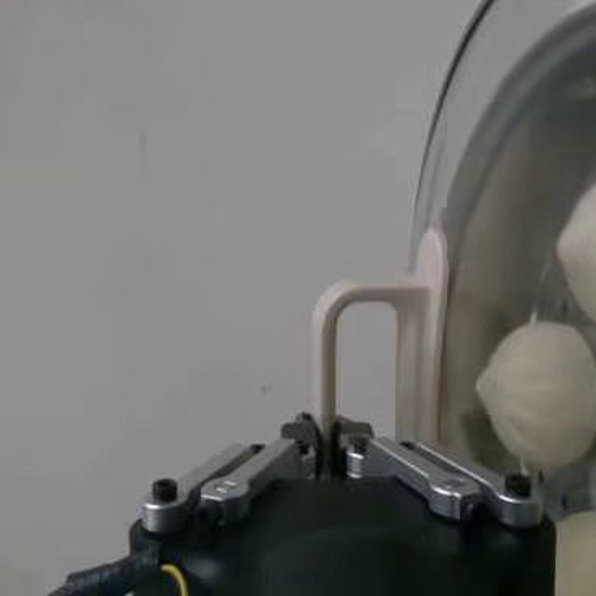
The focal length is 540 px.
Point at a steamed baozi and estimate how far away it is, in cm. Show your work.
Location: (538, 387)
Opposite edges: (515, 332), (575, 459)
Span in pixels = √((575 - 515)² + (459 - 332)²) = 140 px
True span ≈ 7.4 cm
Depth = focal length · true span / span in pixels = 540 · 7.4 / 140 = 28.5 cm
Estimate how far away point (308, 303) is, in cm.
52.7
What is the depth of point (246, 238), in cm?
52.3
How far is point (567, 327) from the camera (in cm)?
29.8
